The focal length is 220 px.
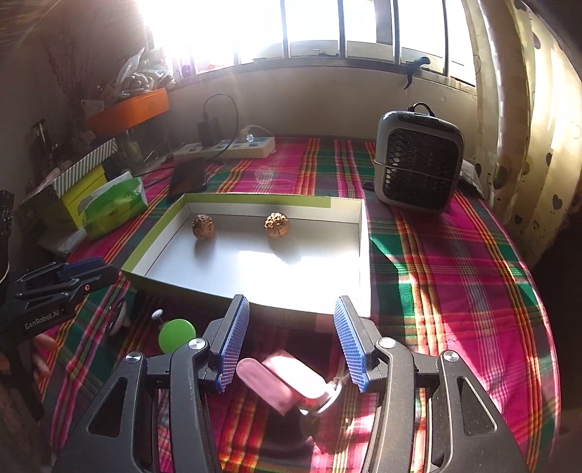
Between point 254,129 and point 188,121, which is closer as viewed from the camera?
point 254,129

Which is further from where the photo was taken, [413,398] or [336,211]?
[336,211]

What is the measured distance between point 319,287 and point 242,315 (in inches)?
4.47

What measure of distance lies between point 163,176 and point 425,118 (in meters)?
0.511

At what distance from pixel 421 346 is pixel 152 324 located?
249 mm

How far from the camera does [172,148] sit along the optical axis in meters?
0.611

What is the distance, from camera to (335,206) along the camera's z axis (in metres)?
0.255

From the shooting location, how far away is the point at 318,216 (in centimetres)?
27.0

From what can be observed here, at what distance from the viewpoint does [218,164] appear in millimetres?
440

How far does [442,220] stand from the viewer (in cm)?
26.4

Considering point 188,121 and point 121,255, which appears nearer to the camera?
point 121,255

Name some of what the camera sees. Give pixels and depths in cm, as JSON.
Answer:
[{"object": "pink case", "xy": [283, 375], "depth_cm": 13.1}, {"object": "green-capped bottle", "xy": [177, 335], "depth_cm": 14.5}, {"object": "small grey fan heater", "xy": [418, 160], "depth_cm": 22.8}]

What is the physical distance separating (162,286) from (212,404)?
0.374 ft

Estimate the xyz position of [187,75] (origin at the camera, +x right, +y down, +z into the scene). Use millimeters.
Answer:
(-306, -506, 479)

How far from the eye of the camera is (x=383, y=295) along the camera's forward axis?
191mm

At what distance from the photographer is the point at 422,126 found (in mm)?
201

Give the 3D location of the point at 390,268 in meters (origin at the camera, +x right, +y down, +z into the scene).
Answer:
(0.105, 0.025, 0.214)

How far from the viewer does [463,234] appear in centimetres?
24.2
